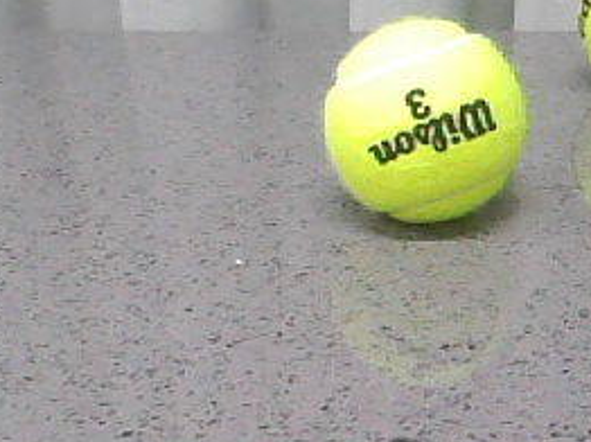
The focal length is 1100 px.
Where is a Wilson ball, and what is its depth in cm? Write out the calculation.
Position in the image: (427, 120)
Edges: (323, 119), (526, 119)
Size in the image = 526 − 323 = 203 px
True size ≈ 6.9 cm
Depth = focal length × true size / size in the image = 1100 × 6.9 / 203 = 37.4 cm
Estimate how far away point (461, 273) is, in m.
0.356
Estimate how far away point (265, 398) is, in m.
0.290
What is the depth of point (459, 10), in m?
0.642
